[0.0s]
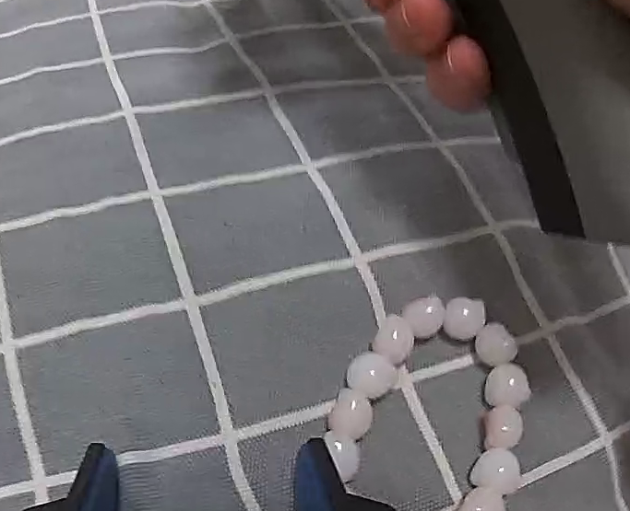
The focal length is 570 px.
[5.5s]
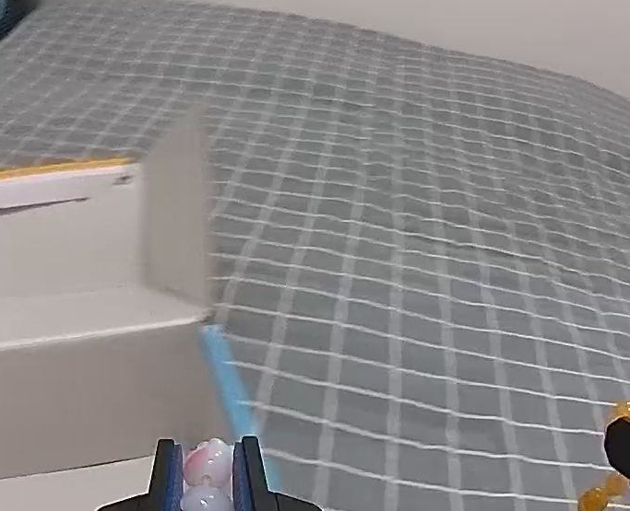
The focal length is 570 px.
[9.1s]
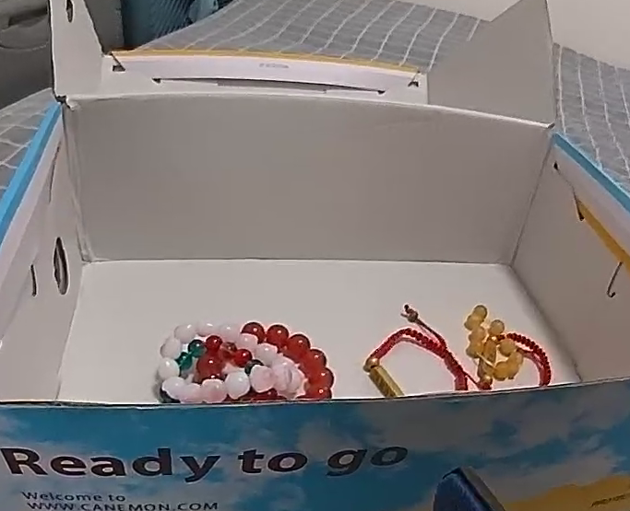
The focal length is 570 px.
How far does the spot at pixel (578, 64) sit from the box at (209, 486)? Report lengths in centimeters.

122.1 cm

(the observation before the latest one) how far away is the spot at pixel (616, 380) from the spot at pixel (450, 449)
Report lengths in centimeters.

22.5 cm

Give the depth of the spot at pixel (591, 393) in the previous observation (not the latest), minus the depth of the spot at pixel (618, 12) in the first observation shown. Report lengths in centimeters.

38.5 cm

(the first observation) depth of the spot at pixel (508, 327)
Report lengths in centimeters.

15.6 cm

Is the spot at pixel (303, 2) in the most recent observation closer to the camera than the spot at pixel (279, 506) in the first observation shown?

No

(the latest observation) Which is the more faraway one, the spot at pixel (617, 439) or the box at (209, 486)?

The spot at pixel (617, 439)

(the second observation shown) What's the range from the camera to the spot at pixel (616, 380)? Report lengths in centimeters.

49.6 cm

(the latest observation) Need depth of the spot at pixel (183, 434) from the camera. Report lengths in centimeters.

14.4 cm

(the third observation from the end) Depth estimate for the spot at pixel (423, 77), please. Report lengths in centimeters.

21.6 cm

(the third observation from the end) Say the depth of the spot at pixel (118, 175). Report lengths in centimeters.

16.2 cm

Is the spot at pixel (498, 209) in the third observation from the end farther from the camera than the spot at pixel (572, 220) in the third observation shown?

No

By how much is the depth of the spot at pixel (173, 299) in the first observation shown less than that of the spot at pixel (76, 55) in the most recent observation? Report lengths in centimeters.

22.9 cm

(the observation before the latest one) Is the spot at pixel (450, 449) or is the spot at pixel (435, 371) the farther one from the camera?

The spot at pixel (435, 371)

